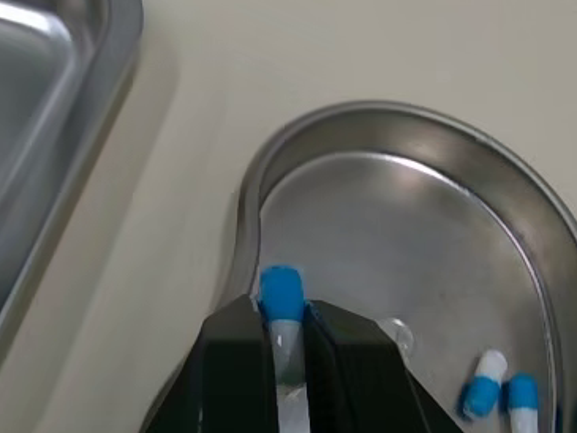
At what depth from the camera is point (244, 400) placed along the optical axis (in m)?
0.066

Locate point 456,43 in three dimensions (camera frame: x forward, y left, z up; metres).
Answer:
(0.276, -0.070, 0.073)

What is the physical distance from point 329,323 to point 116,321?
107mm

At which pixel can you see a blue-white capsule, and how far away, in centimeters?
(282,294), 10.3 centimeters

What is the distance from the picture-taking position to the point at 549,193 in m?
0.208

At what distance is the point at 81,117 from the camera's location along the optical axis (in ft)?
0.609

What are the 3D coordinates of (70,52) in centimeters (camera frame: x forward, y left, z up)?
(22.8, 8.1, 6.0)

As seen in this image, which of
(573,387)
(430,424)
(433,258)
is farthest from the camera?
(433,258)

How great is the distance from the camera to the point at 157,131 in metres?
0.219

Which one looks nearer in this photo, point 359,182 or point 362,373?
point 362,373

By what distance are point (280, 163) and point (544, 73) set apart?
0.140 m

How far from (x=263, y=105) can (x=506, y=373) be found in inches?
4.95

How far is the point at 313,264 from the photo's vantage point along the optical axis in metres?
0.202

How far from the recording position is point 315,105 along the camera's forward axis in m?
0.239

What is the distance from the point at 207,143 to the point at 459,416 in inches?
4.84

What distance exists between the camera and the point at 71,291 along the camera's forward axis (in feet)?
0.595

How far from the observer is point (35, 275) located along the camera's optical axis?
0.182 metres

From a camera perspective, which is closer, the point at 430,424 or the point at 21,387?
the point at 430,424
